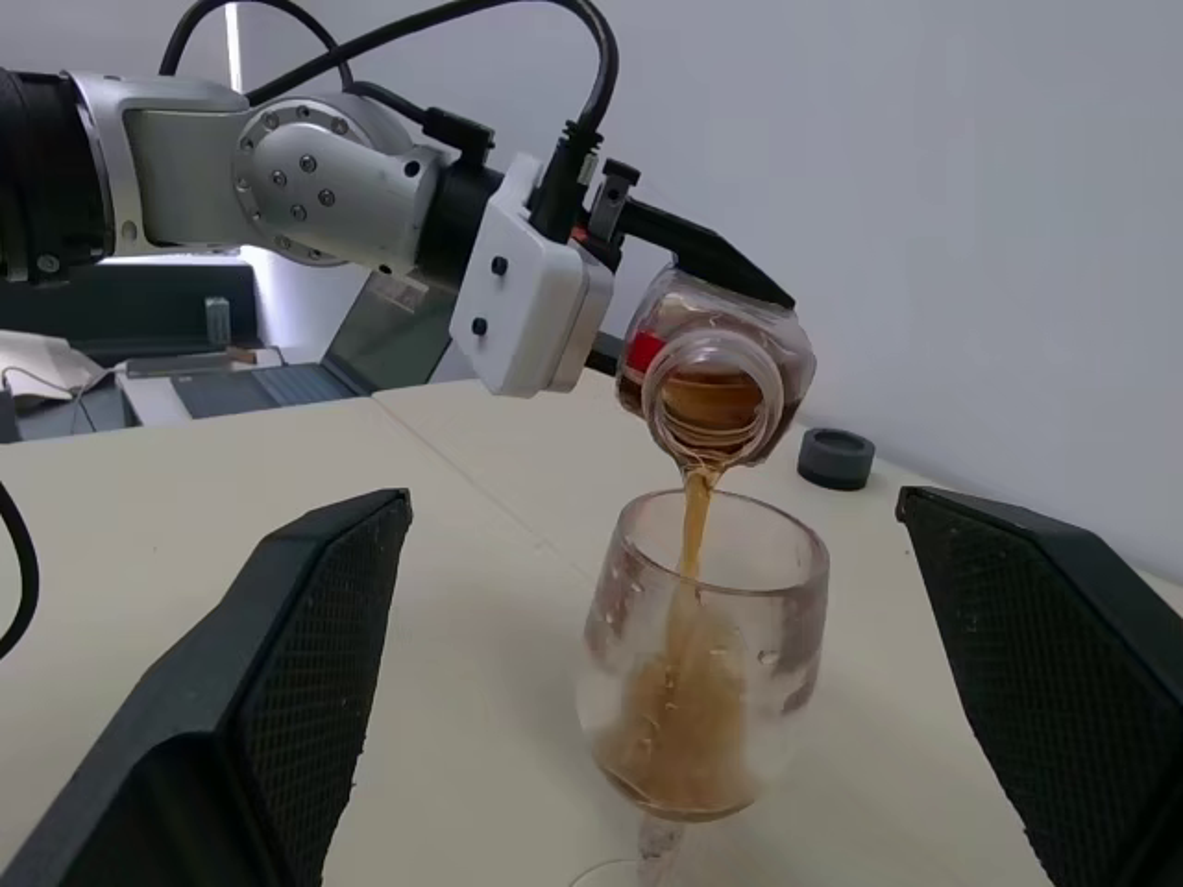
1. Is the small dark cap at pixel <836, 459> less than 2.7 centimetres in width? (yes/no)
no
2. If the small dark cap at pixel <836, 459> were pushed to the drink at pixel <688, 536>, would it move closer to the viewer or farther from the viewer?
closer
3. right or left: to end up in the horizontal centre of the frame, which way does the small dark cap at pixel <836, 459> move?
left
